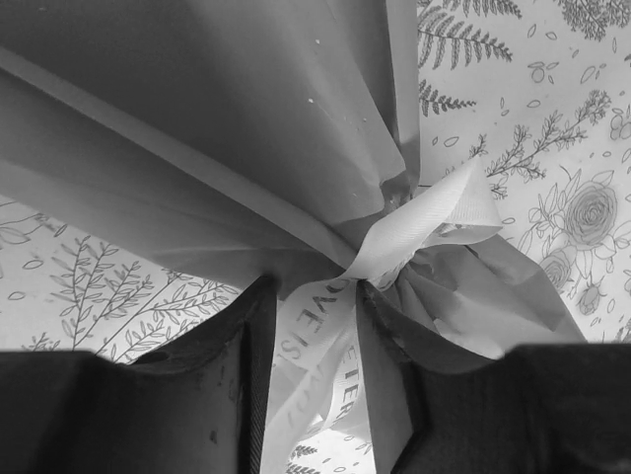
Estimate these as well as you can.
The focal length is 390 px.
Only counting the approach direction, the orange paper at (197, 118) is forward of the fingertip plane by seventeen millimetres.
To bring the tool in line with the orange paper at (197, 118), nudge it left.
